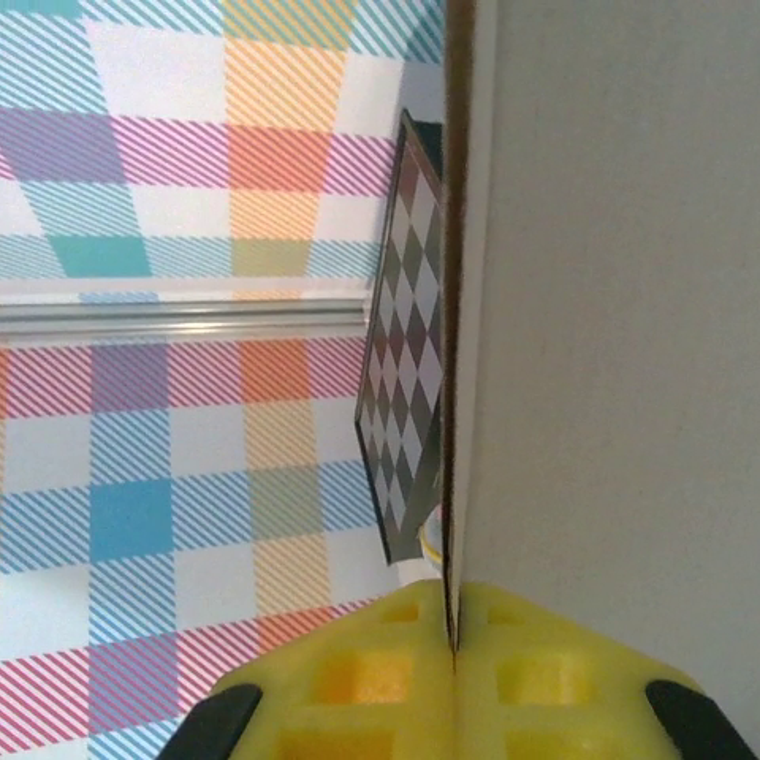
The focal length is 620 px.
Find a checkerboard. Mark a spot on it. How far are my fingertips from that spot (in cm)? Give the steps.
Where the fingertips would meet: at (452, 616), depth ≈ 9.3 cm
Checkerboard: at (402, 379), depth ≈ 50.1 cm
Ahead = object depth − fingertip depth = 50.1 − 9.3 = 40.8 cm
Right of the fingertips ≈ -3.3 cm
Down from the fingertips ≈ -3.8 cm
Distance = √(ahead² + right² + down²) = √(40.8² + (-3.3)² + (-3.8)²) = 41.1 cm
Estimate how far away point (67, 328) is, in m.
0.748
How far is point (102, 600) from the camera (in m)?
0.680
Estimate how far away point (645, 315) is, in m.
0.126
